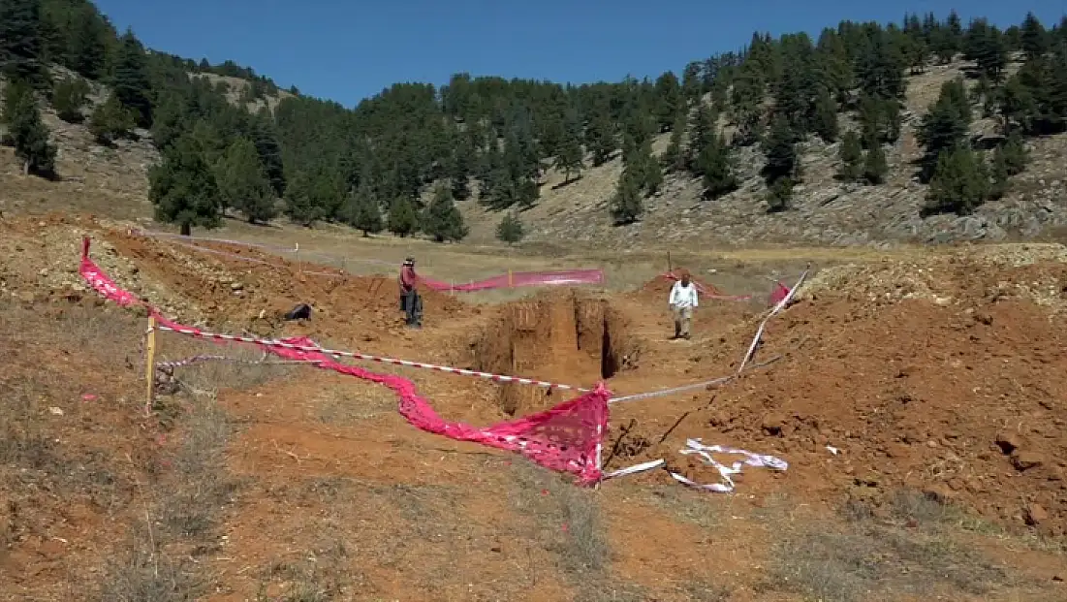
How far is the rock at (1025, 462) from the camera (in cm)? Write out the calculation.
Endpoints: (1010, 461), (1043, 461)
True size ≈ 31.3 cm
Size in pixels = 1043 - 1010 = 33 px
Focal length ≈ 730 px
Depth = focal length · true size / size in pixels = 730 · 31.3 / 33 = 692.4 cm
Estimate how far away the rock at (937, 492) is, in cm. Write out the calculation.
Endpoints: (923, 487), (953, 497)
True size ≈ 30.2 cm
Size in pixels = √((953 - 923)² + (497 - 487)²) = 32 px
Depth = focal length · true size / size in pixels = 730 · 30.2 / 32 = 688.9 cm
